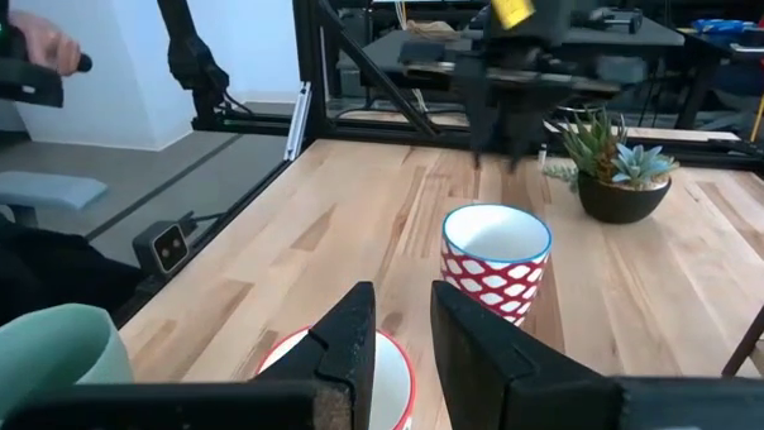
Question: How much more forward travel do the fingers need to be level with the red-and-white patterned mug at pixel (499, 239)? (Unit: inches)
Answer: 9.0

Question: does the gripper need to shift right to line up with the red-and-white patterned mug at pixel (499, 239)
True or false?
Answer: True

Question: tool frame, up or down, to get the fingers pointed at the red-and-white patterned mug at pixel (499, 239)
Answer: down

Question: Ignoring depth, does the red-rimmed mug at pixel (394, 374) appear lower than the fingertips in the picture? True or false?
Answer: True

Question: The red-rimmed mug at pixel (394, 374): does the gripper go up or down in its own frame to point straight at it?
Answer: down

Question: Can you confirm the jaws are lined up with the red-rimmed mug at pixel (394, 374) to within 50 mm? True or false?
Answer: False

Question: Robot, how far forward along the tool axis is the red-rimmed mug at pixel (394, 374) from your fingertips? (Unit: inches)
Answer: 3.2

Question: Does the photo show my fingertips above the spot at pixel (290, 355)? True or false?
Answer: True

